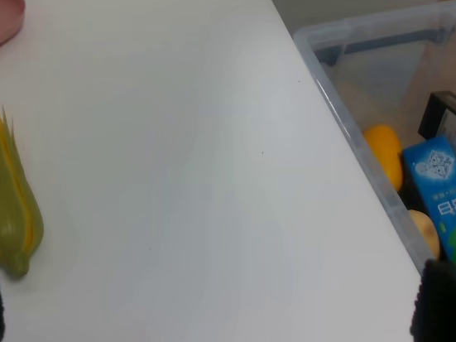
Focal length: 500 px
Prompt: how far left or right do the fingers have to go to be in line with the corn at (1, 199)
A. 15.8 centimetres to the right B. 15.8 centimetres to the left
Response: B.

Prompt: How much further along its pointing direction must the tool tip go to reach the level of the corn at (1, 199)?
A. 14.1 centimetres B. 25.9 centimetres
Response: B.

